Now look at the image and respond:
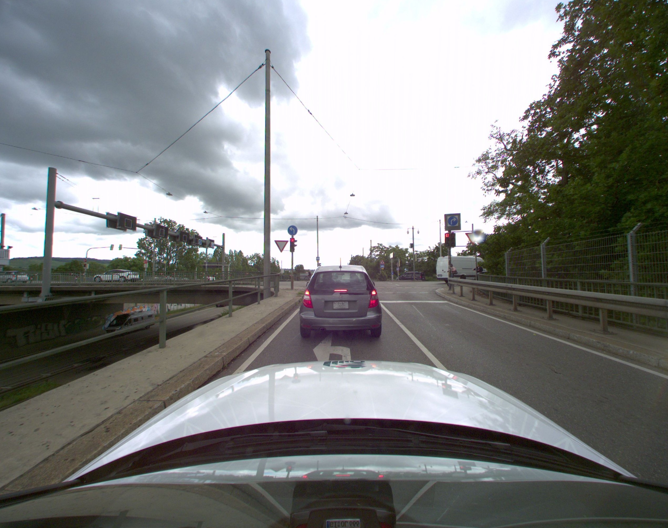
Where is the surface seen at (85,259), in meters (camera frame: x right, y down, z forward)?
(-42.97, -0.69, 45.23)

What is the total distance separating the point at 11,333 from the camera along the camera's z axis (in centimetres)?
2685

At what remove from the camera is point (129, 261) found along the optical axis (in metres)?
61.5

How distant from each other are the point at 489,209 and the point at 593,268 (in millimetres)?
7868

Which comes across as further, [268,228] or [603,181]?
[268,228]

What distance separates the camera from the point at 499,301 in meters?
9.94

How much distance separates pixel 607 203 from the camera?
961cm

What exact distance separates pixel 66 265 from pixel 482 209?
2725 inches

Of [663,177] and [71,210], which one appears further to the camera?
[71,210]

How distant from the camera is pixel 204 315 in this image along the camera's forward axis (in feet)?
166

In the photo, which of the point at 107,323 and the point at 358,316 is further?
the point at 107,323

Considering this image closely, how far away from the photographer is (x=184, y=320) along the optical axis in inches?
1755

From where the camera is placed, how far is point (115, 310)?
39.2 meters

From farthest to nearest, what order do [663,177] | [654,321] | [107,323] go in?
[107,323], [663,177], [654,321]

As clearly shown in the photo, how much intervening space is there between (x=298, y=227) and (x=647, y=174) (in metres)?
14.1

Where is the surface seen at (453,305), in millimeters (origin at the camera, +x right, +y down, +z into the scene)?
(4671, 1607, 9786)

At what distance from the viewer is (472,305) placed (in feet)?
30.0

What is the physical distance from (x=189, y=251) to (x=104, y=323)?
146 ft

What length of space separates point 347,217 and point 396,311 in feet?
97.6

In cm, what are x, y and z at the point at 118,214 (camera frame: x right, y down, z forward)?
(-1808, -409, 2194)

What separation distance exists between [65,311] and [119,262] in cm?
3318

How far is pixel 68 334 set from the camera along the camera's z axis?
106ft

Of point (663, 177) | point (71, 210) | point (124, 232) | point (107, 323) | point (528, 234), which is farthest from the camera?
point (107, 323)
